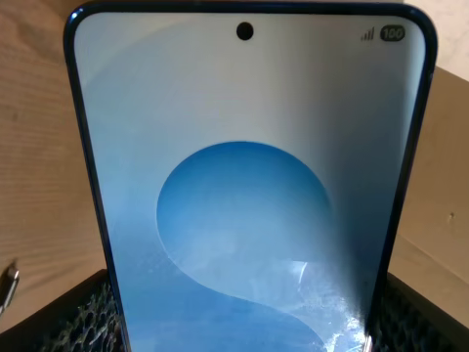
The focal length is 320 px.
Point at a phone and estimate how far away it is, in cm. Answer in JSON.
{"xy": [251, 101], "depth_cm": 7.1}
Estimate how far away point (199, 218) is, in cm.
8.2
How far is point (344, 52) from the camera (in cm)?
6.6
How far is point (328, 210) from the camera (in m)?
0.080
